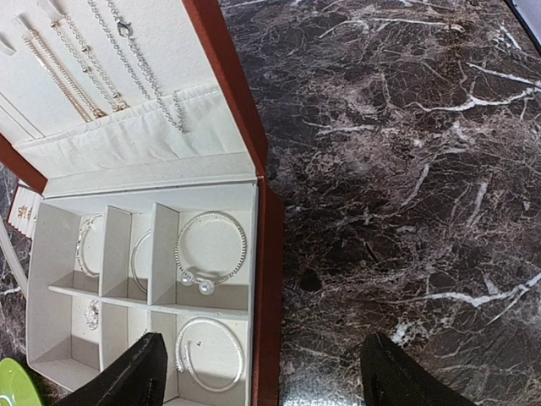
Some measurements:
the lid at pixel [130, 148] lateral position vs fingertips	Left 3.6 inches
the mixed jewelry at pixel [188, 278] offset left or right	Left 2.3 inches
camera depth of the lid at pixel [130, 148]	7.1 inches
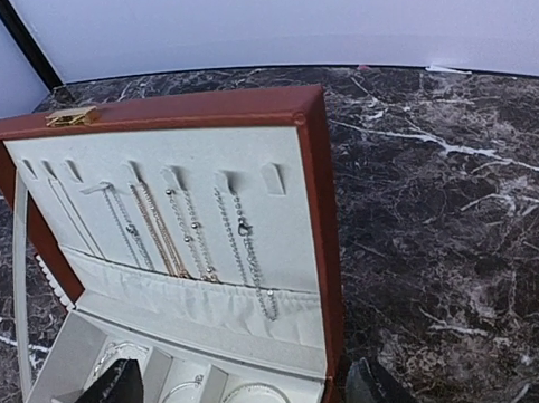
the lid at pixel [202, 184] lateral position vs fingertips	Left 0.8 inches
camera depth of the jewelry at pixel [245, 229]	7.2 inches
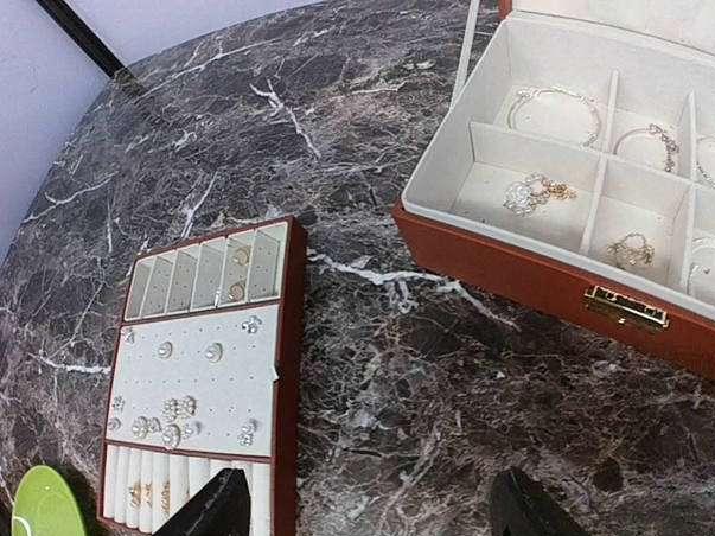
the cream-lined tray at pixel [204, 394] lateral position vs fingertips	Left 3.9 inches
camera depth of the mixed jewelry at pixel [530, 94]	10.0 inches
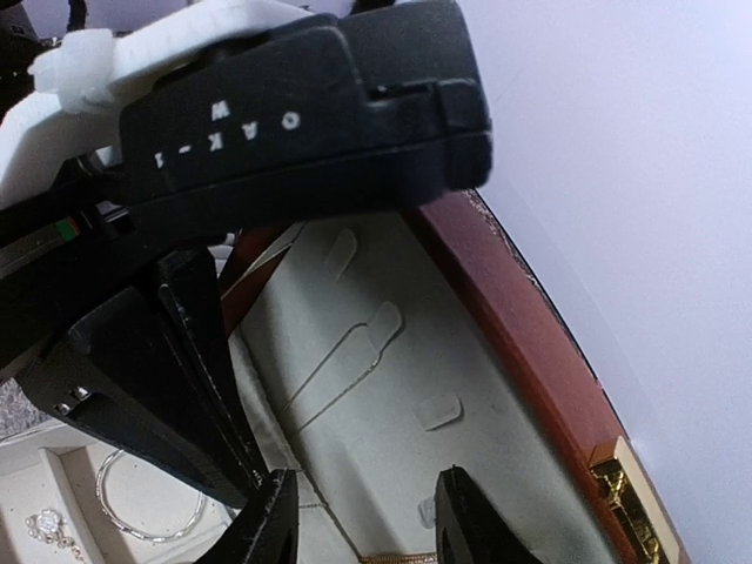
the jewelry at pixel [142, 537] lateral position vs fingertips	Left 5.2 inches
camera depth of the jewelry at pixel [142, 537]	7.1 inches
